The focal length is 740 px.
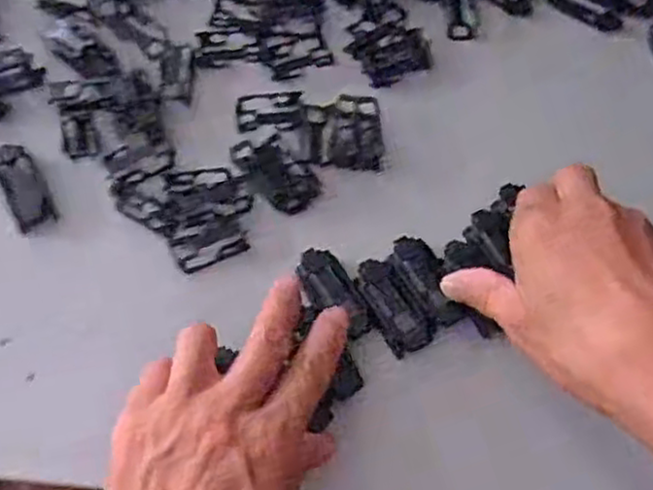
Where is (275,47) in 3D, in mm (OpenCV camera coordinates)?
(-30, -118, 442)

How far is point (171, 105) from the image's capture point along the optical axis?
42.0 centimetres

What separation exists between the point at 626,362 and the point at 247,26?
0.946ft

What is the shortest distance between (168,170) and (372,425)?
173mm

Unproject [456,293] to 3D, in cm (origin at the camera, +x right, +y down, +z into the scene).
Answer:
(6.3, 2.3, 36.5)

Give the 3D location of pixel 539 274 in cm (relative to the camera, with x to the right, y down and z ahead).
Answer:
(8.8, 1.2, 31.2)

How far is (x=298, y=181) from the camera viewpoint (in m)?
0.40

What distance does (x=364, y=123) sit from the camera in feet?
1.36

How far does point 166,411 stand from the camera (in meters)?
0.29

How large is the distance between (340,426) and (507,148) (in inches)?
7.75

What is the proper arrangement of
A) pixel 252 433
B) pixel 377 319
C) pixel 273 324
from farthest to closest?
pixel 377 319
pixel 273 324
pixel 252 433

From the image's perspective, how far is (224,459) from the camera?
283mm

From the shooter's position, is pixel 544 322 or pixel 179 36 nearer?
pixel 544 322

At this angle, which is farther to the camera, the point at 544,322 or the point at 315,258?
the point at 315,258

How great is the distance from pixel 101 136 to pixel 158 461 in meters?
0.20

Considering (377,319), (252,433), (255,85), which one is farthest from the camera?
(255,85)

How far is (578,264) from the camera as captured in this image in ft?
1.00

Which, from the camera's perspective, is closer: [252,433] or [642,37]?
[252,433]

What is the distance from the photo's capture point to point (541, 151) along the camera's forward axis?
1.464 feet

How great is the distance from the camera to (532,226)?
32.3 centimetres

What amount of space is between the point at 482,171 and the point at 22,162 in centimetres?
25.8

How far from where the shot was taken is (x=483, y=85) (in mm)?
450

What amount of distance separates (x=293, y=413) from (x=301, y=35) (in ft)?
0.78
